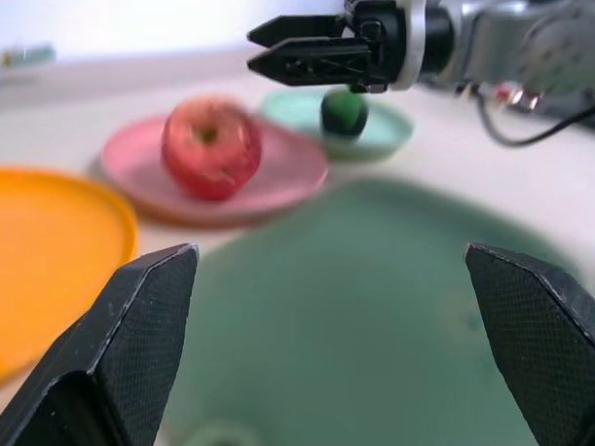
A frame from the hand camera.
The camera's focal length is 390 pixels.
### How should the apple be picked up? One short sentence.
Grip it gently around its sides so it doesn't get bruised or roll away.

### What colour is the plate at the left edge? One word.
Orange

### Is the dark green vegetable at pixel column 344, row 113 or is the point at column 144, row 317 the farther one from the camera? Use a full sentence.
Between the dark green vegetable at pixel column 344, row 113 and the point at column 144, row 317, the greater distance from the camera belongs to the dark green vegetable at pixel column 344, row 113.

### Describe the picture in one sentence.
Gripper fingers frame a blurry tabletop with colourful plates, an apple and a dark green item, while another robot gripper reaches in from the upper right.

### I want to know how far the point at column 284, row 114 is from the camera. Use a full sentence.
Relative to the camera, the point at column 284, row 114 sits at a depth of 52.0 centimetres.

